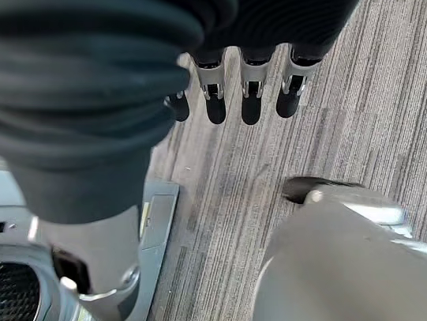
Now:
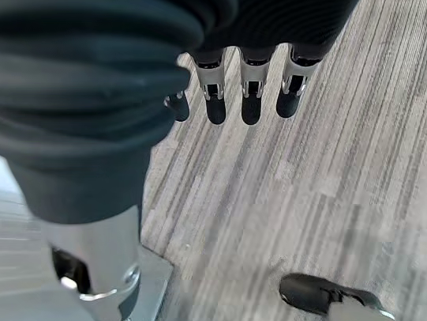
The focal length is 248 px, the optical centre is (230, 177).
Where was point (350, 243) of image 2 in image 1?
[319, 141]
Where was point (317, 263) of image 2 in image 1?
[294, 162]
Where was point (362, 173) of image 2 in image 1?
[325, 82]
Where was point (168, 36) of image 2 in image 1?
on the gripper
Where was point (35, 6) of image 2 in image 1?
on the gripper
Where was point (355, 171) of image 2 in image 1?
[319, 81]
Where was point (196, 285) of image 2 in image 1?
[200, 197]
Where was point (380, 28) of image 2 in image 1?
out of view
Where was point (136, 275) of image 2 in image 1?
on the gripper
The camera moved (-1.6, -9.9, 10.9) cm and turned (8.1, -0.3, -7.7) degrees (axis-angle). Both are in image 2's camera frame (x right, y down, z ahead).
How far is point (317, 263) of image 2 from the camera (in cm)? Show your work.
Match in image 1: (294, 162)
Lens distortion: small
With the camera's turn undone = (294, 162) rotated by (-8.1, 0.3, 7.7) degrees = (295, 206)
Parallax in y = 206 - 263 = -57 px
Pixels from centre = 206 - 177 = 29 px
Depth = (focal length * move down - pixels from centre * move ahead) / parallax = (248 * (-9.9) - 29 * 10.9) / (-57) = (-2455.2 - 316.1) / (-57) = -2771.3 / (-57) = 48.6 cm
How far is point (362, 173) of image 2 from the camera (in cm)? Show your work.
Match in image 1: (325, 82)
Lens distortion: small
With the camera's turn undone = (325, 82) rotated by (-8.1, 0.3, 7.7) degrees = (332, 133)
Parallax in y = 133 - 173 = -40 px
Pixels from centre = 133 - 177 = -44 px
Depth = (focal length * move down - pixels from centre * move ahead) / parallax = (248 * (-9.9) - (-44) * 10.9) / (-40) = (-2455.2 - (-479.6)) / (-40) = -1975.6 / (-40) = 49.4 cm
